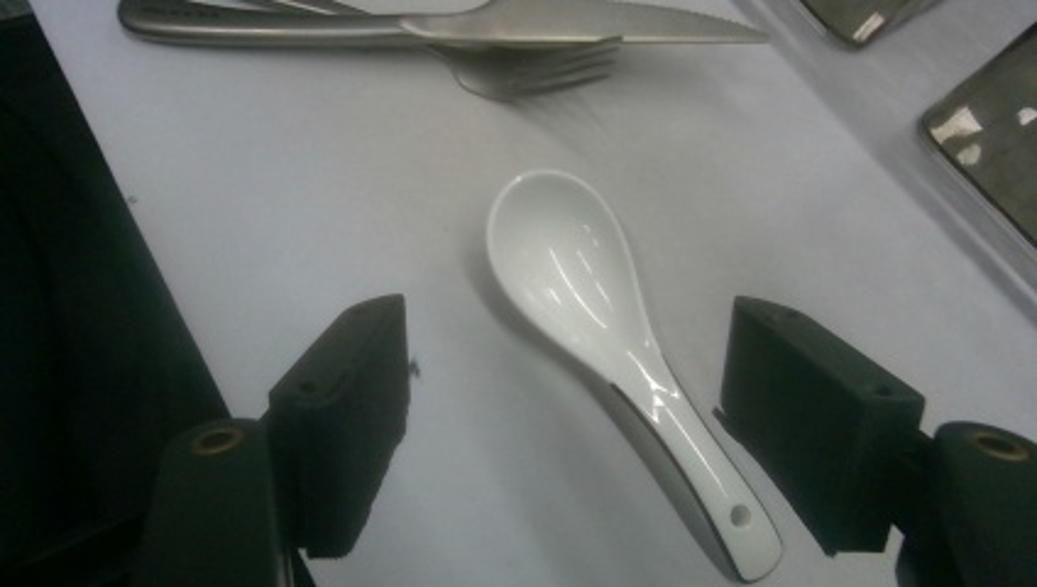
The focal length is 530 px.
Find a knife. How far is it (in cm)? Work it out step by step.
Pixel: (480, 28)
Endpoints: (123, 24), (744, 24)
Size in pixels = 744 - 123 = 621 px
Physical size ≈ 22.0 cm
Distance from the camera = focal length · physical size / size in pixels = 530 · 22.0 / 621 = 18.8 cm
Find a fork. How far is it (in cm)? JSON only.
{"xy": [505, 74], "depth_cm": 19.5}
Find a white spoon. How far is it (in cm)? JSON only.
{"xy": [556, 243], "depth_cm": 16.6}
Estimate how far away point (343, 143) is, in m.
0.186
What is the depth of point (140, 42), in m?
0.192
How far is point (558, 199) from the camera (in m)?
0.164
